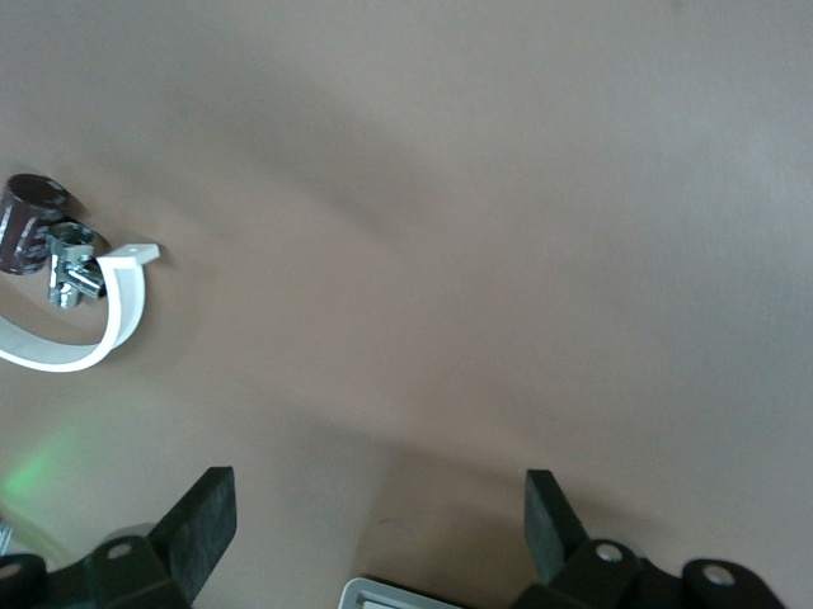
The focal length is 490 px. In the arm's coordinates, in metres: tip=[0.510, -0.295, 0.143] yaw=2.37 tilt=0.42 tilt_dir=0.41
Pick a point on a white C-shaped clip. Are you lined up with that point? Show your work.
White C-shaped clip: pixel (23, 348)
Where the gripper would land: (433, 300)
Error right in the picture ≈ -0.302 m
Error up in the picture ≈ -0.052 m
Picture right, in the arm's axes = (cos(yaw), sin(yaw)) = (cos(2.37), sin(2.37)) = (-0.717, 0.697)
Picture up, in the arm's axes = (-sin(yaw), cos(yaw)) = (-0.697, -0.717)
Move = error right × picture right + error up × picture up = -0.302 × (-0.717, 0.697) + (-0.052) × (-0.697, -0.717) = (0.253, -0.173) m
Target = tip + move = (0.510, -0.295) + (0.253, -0.173) = (0.763, -0.468) m
Distance to move = √(0.253² + (-0.173)²) = 0.306 m
Lined up (within 0.02 m)? 0.306 ≥ 0.02, so no
